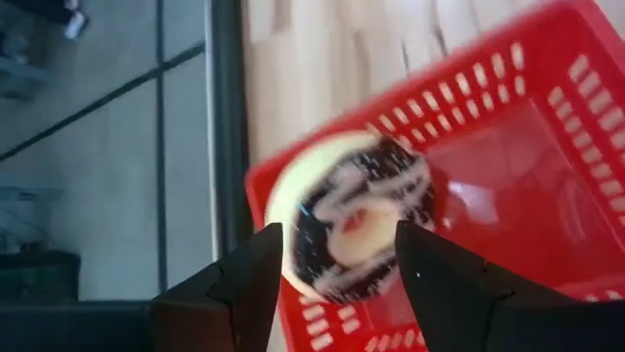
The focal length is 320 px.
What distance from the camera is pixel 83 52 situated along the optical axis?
99.10 inches

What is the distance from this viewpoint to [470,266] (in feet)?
0.236

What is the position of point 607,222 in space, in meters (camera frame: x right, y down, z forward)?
(0.124, 0.018, 0.132)

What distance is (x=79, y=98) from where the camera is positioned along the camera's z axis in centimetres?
245.8

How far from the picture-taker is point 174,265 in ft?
5.280

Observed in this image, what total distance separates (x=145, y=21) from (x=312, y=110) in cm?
235.0

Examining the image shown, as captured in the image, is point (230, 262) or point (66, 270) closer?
point (230, 262)

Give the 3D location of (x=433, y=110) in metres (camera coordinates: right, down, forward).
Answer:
(0.054, -0.032, 0.144)

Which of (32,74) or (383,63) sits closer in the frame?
(383,63)

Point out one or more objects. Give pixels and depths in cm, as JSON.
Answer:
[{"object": "red basket", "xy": [508, 186], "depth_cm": 15.2}]

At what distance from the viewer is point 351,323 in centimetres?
17.0

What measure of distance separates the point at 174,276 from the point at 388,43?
169.8 cm

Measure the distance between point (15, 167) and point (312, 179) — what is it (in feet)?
13.474

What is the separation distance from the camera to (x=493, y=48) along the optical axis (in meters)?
0.117

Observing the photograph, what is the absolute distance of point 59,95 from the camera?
267.4 centimetres

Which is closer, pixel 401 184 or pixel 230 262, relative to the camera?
pixel 230 262

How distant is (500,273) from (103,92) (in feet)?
9.109

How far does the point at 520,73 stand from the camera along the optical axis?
133 mm
